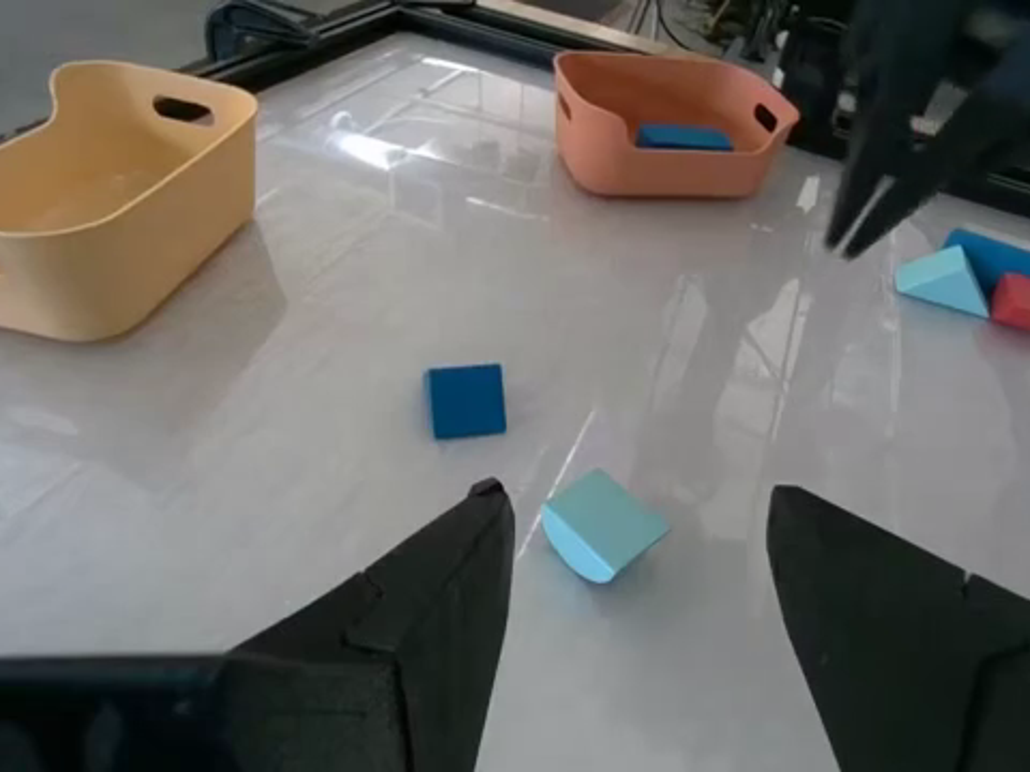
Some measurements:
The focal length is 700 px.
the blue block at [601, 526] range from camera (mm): 241
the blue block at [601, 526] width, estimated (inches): 1.3
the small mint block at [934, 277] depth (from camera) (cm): 42.5
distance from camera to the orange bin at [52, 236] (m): 0.249
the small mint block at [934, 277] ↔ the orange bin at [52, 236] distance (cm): 44.5
